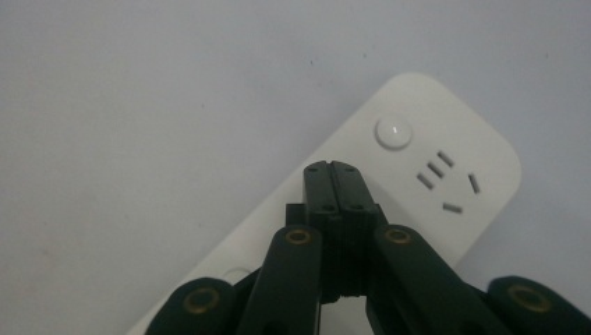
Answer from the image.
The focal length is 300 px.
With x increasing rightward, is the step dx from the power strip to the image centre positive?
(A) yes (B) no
B
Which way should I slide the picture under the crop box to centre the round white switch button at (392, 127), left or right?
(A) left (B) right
A
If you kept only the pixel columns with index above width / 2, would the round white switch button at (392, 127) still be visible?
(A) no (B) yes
B
